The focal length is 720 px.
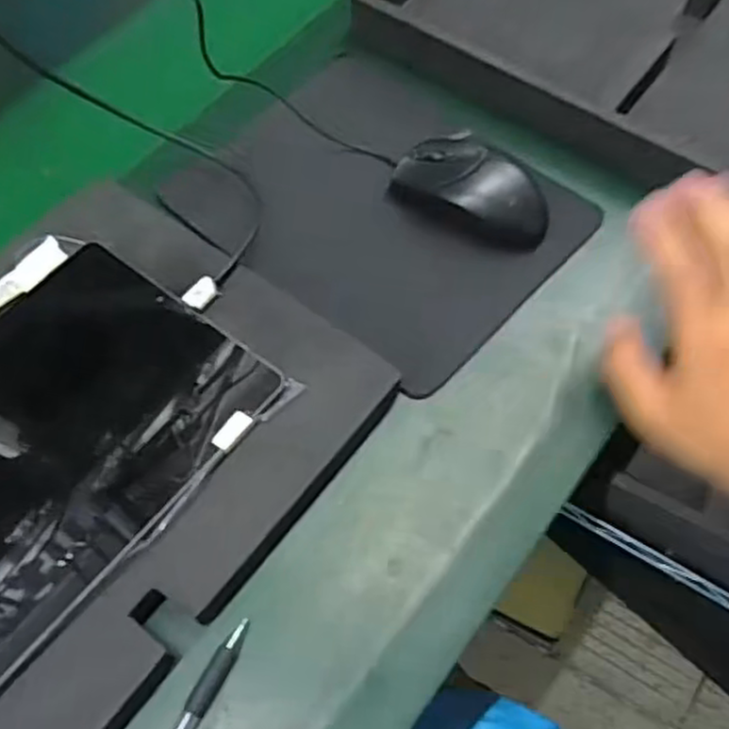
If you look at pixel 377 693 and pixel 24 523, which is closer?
pixel 377 693

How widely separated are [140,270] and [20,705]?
10.14 inches

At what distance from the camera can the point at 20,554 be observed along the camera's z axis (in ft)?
2.40

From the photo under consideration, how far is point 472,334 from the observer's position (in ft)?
1.57

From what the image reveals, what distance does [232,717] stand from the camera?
13.94 inches

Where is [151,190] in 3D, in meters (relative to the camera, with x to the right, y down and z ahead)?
(-0.153, -0.122, 0.529)

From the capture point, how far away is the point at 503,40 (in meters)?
0.59

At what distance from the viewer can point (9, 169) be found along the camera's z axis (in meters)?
0.56

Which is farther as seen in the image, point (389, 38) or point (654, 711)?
point (654, 711)

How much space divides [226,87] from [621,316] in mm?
359

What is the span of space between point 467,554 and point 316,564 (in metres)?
0.09

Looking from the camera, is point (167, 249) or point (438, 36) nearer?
point (167, 249)

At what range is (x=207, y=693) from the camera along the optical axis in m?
0.35

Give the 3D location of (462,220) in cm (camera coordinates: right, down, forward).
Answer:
(6.9, -9.9, 52.5)

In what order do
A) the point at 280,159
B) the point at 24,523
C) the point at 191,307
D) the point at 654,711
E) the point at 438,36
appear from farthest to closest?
the point at 654,711, the point at 24,523, the point at 438,36, the point at 280,159, the point at 191,307

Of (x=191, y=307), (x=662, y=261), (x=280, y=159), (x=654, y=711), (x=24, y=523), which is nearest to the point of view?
(x=662, y=261)

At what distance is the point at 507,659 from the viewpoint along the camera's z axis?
1.05 metres

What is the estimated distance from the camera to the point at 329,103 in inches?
22.33

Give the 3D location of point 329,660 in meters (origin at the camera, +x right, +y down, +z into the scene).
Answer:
(-0.019, 0.158, 0.365)

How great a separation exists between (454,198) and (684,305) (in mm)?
184

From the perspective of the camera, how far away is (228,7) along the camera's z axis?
2.239 feet

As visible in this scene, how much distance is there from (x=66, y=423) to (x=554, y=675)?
0.75m

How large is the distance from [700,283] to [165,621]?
340mm
